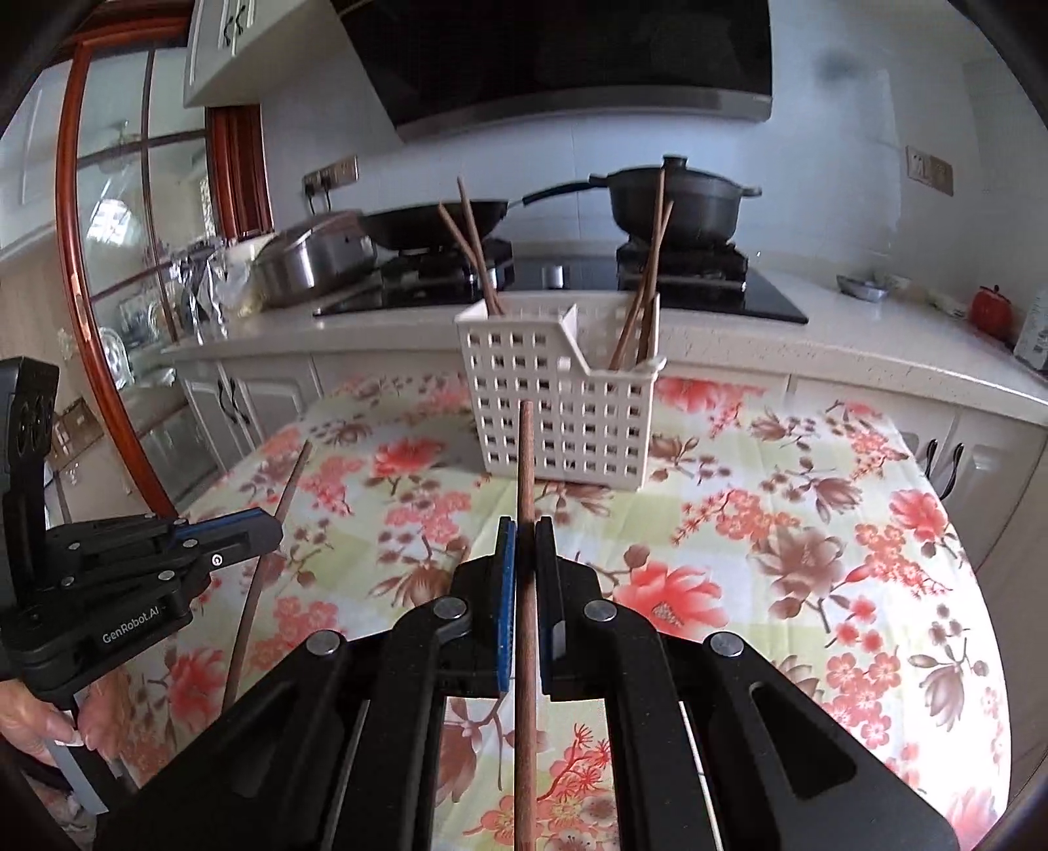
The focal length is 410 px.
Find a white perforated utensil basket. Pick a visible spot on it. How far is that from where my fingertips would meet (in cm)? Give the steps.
Where the fingertips would meet: at (530, 544), depth ≈ 12.9 cm
White perforated utensil basket: at (536, 353), depth ≈ 28.7 cm
Ahead = object depth − fingertip depth = 28.7 − 12.9 = 15.8 cm
Right of the fingertips ≈ 0.6 cm
Down from the fingertips ≈ -9.4 cm
Distance = √(ahead² + right² + down²) = √(15.8² + 0.6² + (-9.4)²) = 18.4 cm
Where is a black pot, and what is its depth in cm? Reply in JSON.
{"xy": [704, 199], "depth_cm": 48.6}
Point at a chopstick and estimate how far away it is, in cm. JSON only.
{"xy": [478, 246], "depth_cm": 31.0}
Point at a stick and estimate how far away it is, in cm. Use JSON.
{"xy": [260, 568], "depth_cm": 28.0}
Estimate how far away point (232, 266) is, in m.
0.905
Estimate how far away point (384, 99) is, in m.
0.700
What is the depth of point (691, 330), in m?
0.393
